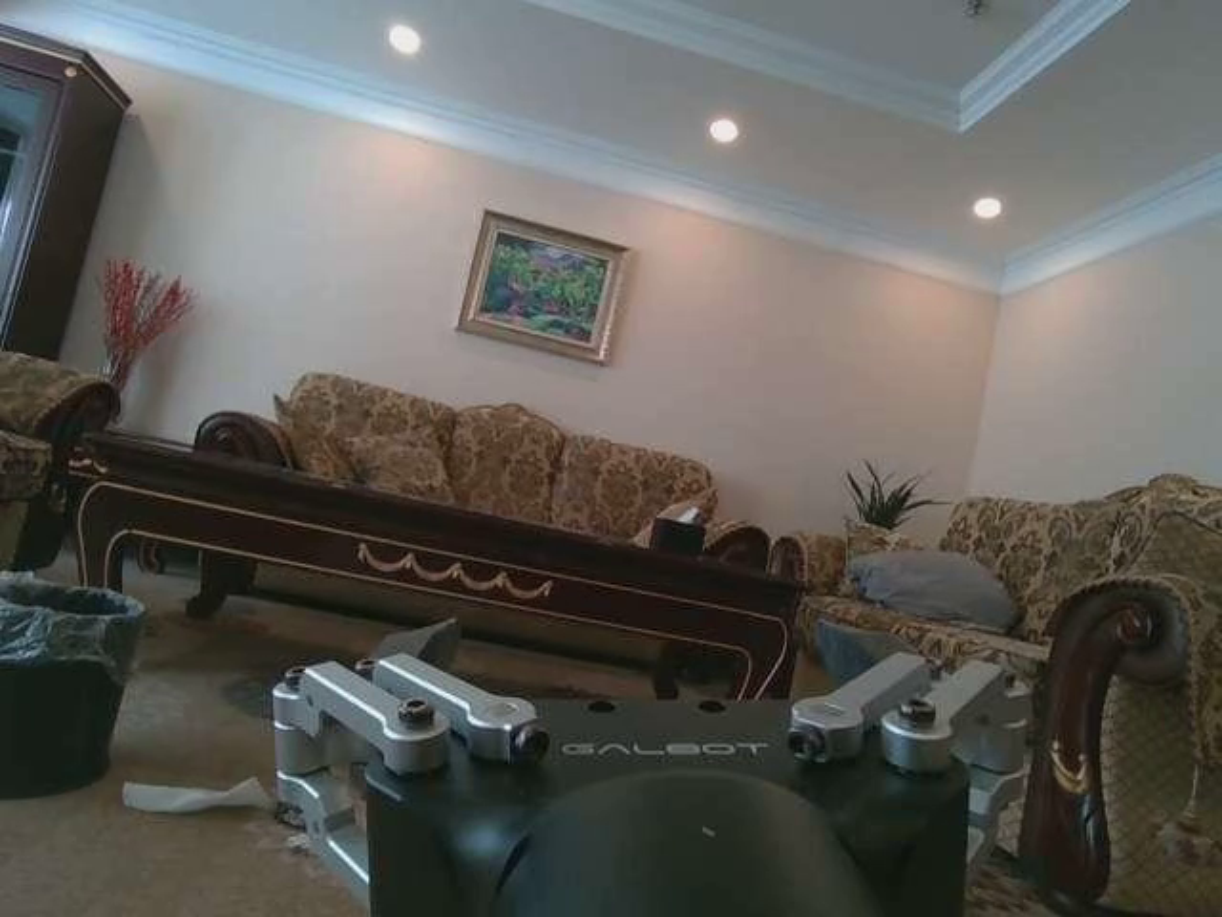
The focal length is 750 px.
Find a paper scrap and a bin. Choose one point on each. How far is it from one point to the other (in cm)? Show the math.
Paper scrap: at (193, 795), depth ≈ 110.3 cm
Bin: at (58, 677), depth ≈ 105.4 cm
Offset in the image plane ≈ 25.3 cm
Depth offset = 110.3 − 105.4 = 4.9 cm
Total distance = √(offset in the image plane² + depth offset²) = √(25.3² + 4.9²) = 25.8 cm
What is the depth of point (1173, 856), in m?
1.279
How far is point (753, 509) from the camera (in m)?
4.022
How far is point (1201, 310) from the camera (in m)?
3.032
